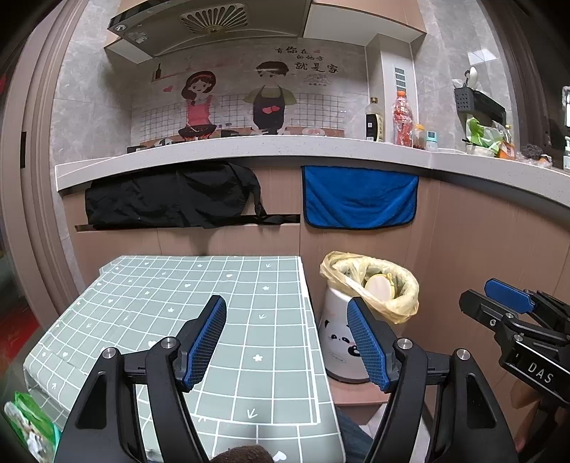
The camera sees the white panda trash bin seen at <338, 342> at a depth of 47 cm.
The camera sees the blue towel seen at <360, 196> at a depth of 57 cm.
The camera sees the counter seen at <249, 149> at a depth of 51 cm.
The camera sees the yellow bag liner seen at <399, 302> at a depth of 40 cm.
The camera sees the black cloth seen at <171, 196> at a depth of 54 cm.
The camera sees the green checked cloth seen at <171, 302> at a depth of 41 cm.
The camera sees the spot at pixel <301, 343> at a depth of 33 cm.
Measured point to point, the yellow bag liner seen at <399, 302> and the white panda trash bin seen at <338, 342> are 17 cm apart.
